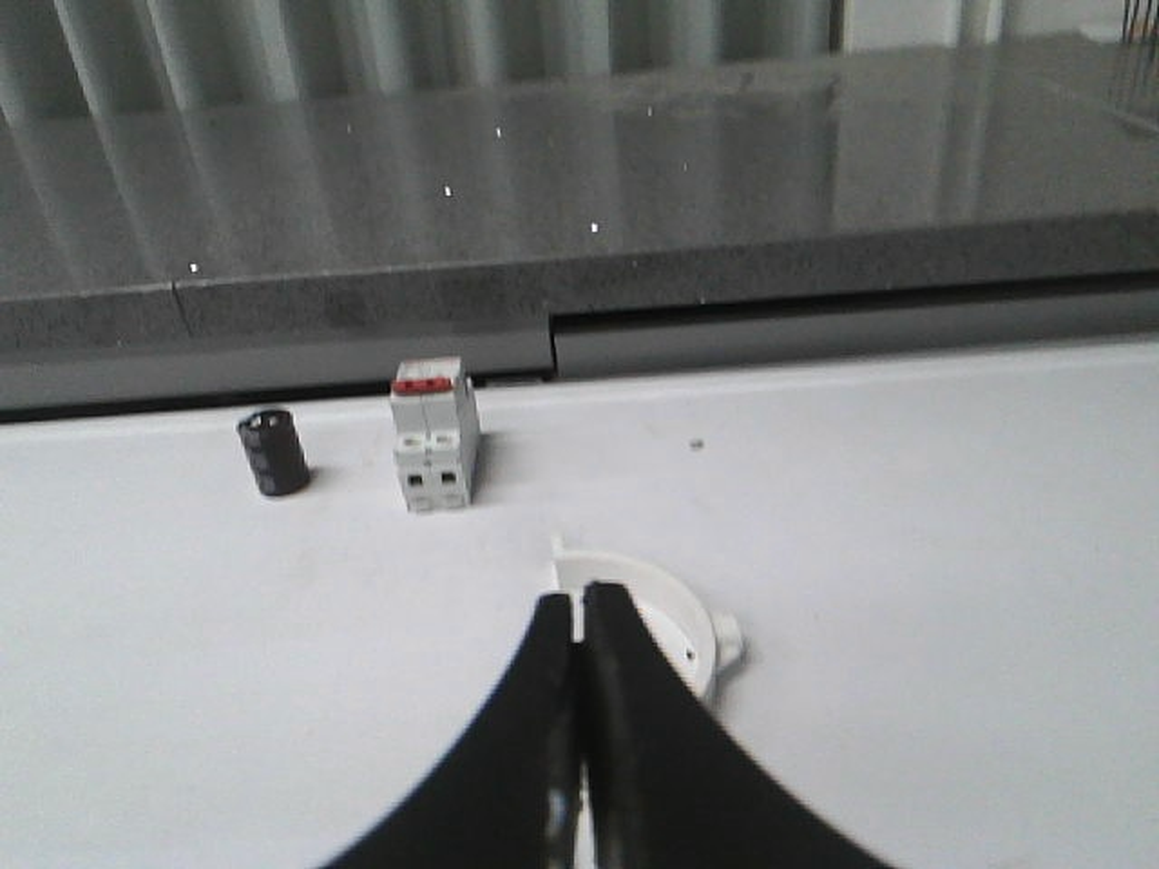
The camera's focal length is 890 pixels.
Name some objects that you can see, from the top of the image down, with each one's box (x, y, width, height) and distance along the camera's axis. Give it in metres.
1. black cylinder: [237, 409, 73, 87], 0.485 m
2. white round plastic object: [552, 536, 192, 163], 0.383 m

